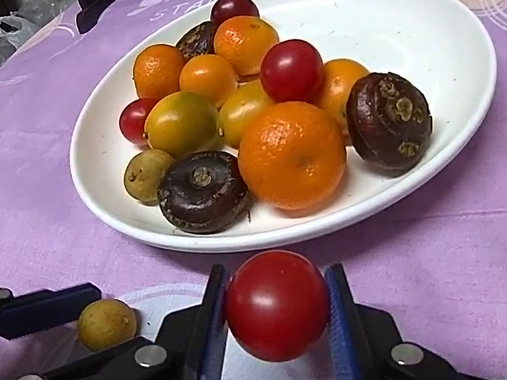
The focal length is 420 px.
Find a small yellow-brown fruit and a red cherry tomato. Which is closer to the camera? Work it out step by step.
Small yellow-brown fruit: pixel (108, 323), depth ≈ 15.8 cm
Red cherry tomato: pixel (277, 305), depth ≈ 10.3 cm
Compare the depths: 10.3 < 15.8
Closer: red cherry tomato
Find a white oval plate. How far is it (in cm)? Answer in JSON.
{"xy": [178, 238], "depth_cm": 15.6}
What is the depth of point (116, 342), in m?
0.157
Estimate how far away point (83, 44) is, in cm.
43.5
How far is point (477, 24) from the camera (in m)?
0.205
